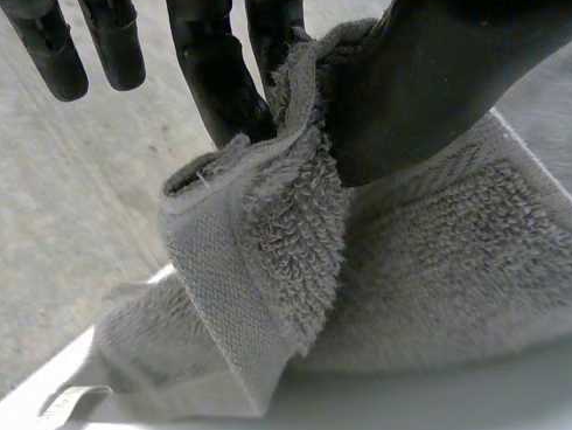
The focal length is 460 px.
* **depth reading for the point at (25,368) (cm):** 52.1
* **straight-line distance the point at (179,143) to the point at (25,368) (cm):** 37.4
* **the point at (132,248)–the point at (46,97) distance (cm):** 23.0
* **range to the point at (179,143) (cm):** 70.4
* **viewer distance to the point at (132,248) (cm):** 63.0
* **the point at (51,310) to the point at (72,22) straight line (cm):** 39.5
